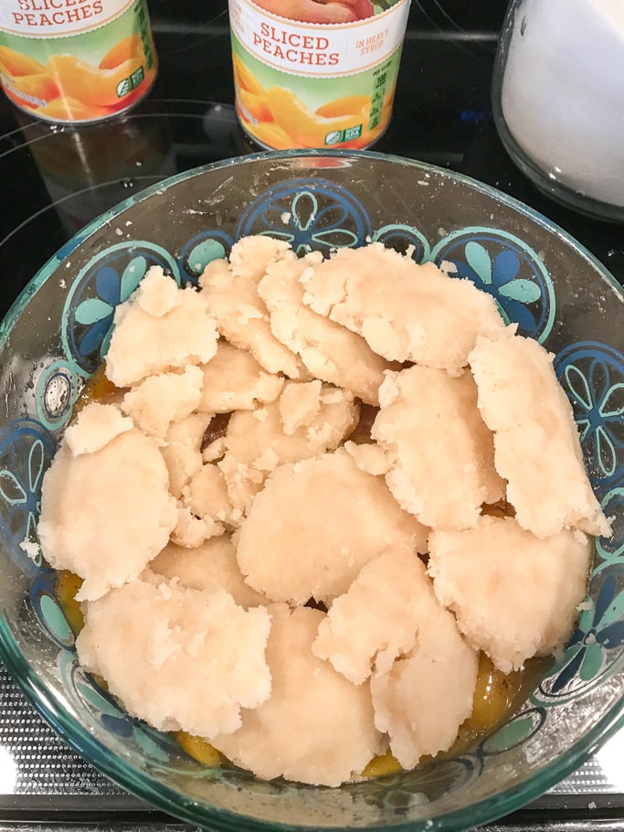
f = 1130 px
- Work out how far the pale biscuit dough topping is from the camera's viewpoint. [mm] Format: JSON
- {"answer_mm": 412}
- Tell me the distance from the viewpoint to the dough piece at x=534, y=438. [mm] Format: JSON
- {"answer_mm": 412}
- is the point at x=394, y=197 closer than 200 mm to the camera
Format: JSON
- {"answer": false}
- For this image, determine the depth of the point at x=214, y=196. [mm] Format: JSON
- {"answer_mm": 480}
